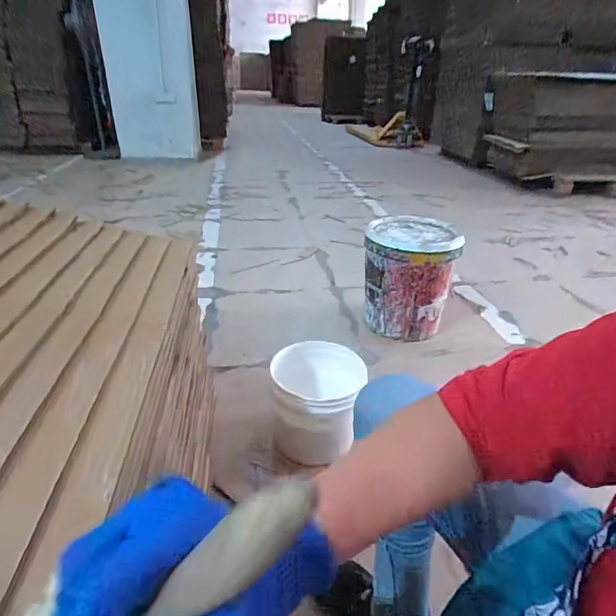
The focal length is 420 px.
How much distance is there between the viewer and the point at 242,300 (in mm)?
1503

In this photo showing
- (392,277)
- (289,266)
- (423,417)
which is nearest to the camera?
(423,417)

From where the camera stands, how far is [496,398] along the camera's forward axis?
316 millimetres

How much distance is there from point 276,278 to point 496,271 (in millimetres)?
943

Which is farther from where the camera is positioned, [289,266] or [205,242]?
[205,242]

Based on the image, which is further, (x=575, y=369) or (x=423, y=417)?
(x=423, y=417)

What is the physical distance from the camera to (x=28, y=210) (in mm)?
644

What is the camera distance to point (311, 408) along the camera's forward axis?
0.833m

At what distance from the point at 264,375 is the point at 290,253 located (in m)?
0.812

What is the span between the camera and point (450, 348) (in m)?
1.278

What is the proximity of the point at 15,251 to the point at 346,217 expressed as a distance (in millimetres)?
2074

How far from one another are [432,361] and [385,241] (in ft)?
1.285

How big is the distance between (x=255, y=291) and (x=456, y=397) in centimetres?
128.5

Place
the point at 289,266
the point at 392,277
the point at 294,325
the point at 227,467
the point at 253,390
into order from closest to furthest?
1. the point at 227,467
2. the point at 253,390
3. the point at 392,277
4. the point at 294,325
5. the point at 289,266

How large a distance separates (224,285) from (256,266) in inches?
6.93

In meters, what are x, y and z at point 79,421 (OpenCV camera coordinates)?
(-0.191, 0.095, 0.349)

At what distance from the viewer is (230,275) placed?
5.658 ft

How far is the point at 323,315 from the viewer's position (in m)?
1.505

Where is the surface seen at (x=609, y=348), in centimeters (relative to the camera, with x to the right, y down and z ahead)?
(18.9, 2.6, 26.1)

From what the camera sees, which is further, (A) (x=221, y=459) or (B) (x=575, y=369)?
(A) (x=221, y=459)

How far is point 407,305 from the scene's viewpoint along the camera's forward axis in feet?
4.225

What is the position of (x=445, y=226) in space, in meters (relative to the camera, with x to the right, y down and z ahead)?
(0.457, -0.269, 1.381)

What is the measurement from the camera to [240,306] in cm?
147.0
